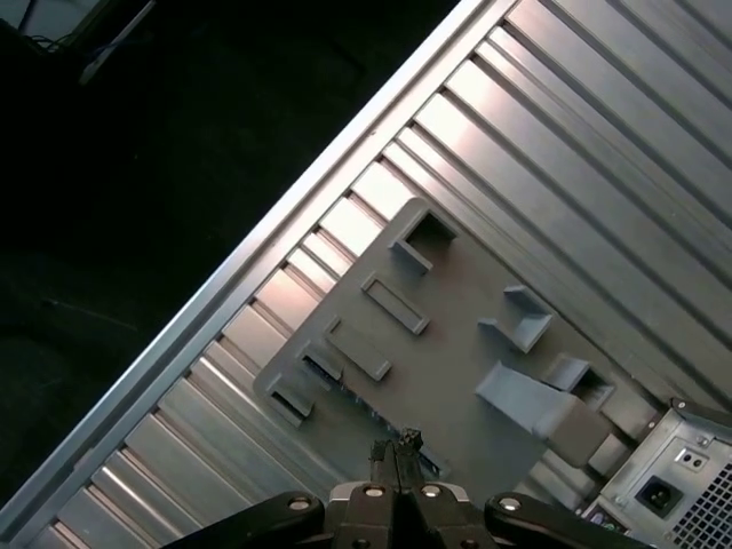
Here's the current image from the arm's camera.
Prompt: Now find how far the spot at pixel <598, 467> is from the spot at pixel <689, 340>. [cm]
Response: 13.2

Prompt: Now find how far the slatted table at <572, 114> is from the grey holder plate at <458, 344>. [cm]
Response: 22.0

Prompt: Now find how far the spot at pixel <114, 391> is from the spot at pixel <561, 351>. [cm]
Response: 36.6

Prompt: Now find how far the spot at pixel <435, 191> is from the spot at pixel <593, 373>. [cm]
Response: 18.7

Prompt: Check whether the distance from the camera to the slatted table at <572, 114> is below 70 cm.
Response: Yep.

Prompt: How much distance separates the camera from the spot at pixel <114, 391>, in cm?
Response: 36.6

